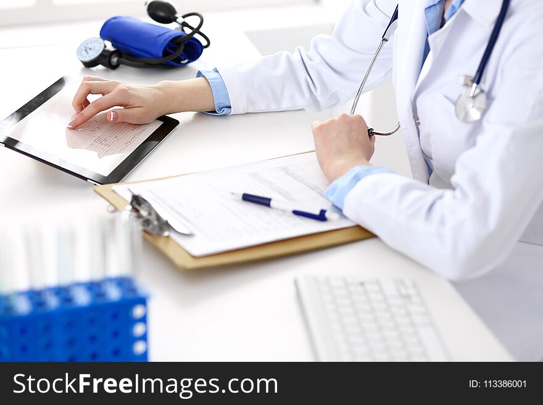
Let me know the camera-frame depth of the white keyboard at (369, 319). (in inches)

41.5 inches.

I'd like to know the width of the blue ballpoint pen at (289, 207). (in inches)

0.4 inches.

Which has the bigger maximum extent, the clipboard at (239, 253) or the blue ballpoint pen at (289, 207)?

The clipboard.

